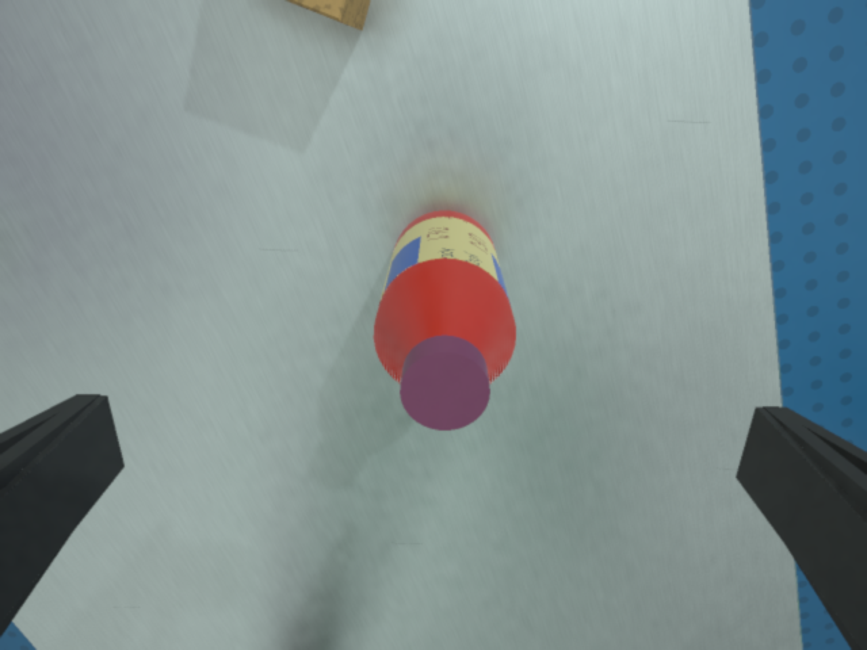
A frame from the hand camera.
Compared with the fingertips, the bottle sits off to the side by 4mm to the right.
Pixel (676, 379) is located 294mm from the end effector's fingertips.
The vertical component of pixel (110, 141)'s offset from the gripper axis, in the wrist image, is 21mm up.
The distance separating pixel (487, 314) from the fingertips is 122mm.
Measured against the claw, pixel (110, 141) lies left.
The photo places the bottle at a depth of 204mm.
